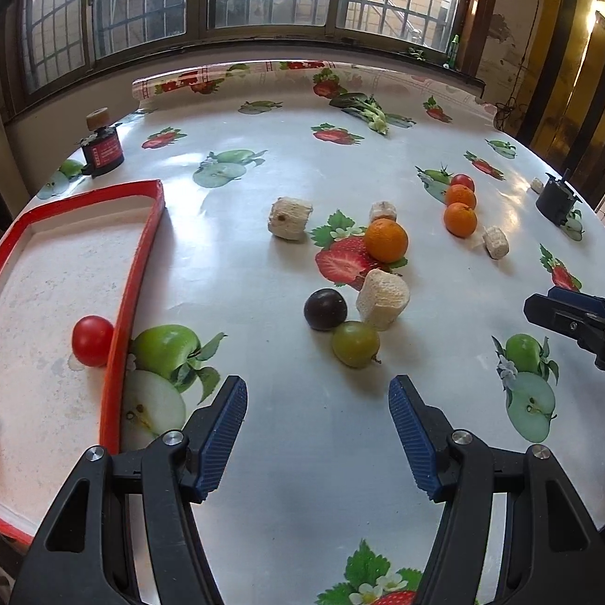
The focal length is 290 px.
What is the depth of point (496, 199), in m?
0.327
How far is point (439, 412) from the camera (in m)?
0.087
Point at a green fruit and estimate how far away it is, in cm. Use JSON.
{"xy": [522, 348], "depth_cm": 19.0}
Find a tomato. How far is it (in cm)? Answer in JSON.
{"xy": [94, 331], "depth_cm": 13.3}
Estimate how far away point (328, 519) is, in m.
0.118
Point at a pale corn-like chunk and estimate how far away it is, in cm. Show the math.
Position in the image: (384, 293)
Opposite edges: (361, 289), (402, 310)
Span in the image = sqrt((402 - 361)^2 + (310 - 289)^2) = 46 px
Physical span ≈ 2.9 cm
Distance from the camera = focal length * physical span / span in the image = 290 * 2.9 / 46 = 18.3 cm
